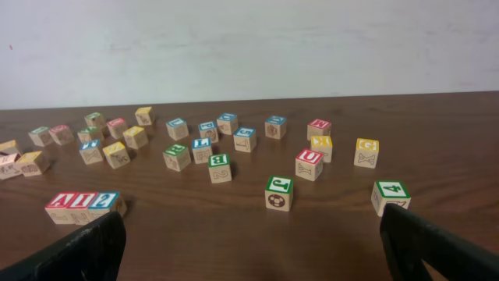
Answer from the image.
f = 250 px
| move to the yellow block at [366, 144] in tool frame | 0.174 m right, then 0.090 m down, then 0.262 m forward |
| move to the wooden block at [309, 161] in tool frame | 0.084 m right, then 0.102 m down, then 0.234 m forward |
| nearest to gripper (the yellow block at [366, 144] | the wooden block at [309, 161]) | wooden block |
